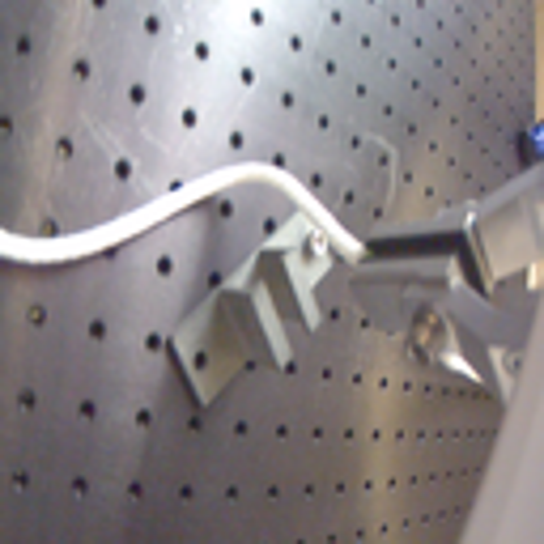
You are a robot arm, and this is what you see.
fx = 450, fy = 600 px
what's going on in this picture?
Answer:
a white cable runs across a metal board full of small holes, past a grey angled bracket and up to a grey and black gripper on the right.
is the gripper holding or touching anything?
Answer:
it looks like it has the end of the white cable at its fingertips.
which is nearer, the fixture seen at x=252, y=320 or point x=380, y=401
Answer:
The fixture seen at x=252, y=320.
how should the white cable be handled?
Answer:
hold it gently and avoid yanking or sharply kinking it.
